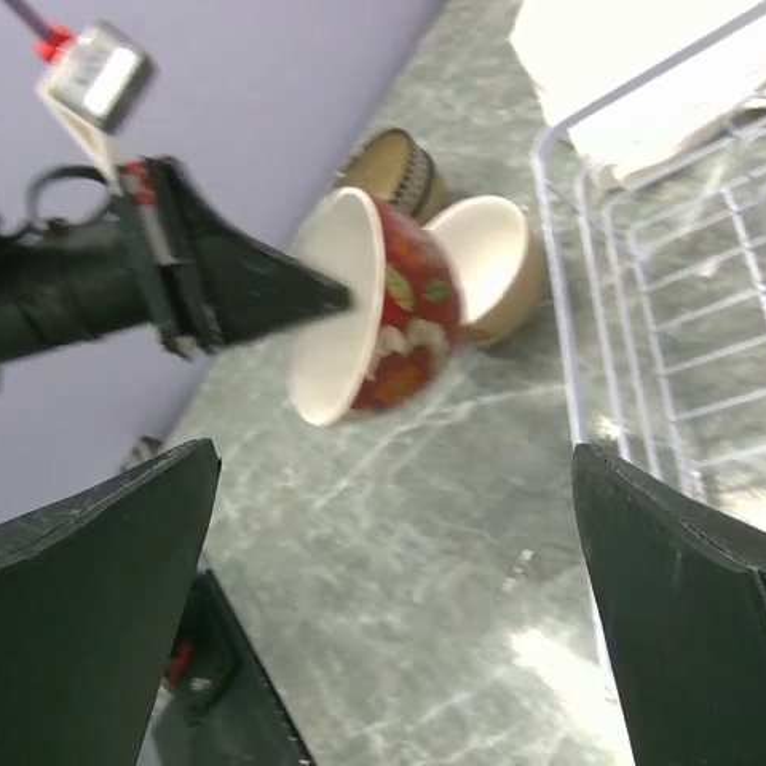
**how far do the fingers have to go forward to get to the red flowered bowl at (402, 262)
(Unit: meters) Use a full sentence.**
The forward distance from the fingertips along the tool axis to the red flowered bowl at (402, 262) is 0.128 m.

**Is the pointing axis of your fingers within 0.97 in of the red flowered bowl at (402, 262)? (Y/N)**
N

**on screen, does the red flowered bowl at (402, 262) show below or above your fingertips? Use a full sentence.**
In the picture, the red flowered bowl at (402, 262) is above the fingertips.

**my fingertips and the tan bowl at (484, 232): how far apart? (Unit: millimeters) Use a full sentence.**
The distance from the fingertips to the tan bowl at (484, 232) is 363 mm.

